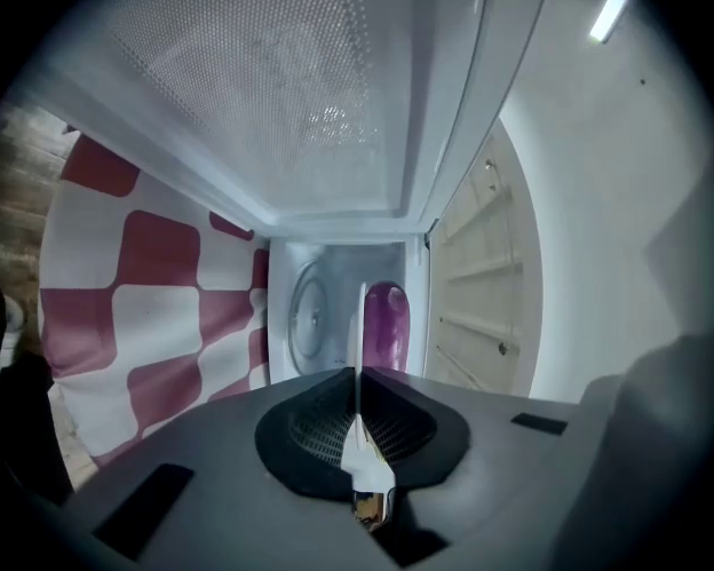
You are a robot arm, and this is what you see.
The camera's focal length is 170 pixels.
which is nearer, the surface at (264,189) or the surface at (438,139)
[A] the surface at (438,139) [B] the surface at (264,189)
A

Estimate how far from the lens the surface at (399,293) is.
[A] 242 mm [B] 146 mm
B

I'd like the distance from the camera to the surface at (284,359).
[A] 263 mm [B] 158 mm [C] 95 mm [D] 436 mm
A

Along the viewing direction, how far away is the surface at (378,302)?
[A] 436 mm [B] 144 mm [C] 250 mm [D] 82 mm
B

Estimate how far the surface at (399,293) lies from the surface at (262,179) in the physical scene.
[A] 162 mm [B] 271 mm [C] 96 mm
A

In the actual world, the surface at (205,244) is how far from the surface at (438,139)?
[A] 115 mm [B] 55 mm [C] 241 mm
C

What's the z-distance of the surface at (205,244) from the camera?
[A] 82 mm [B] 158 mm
B

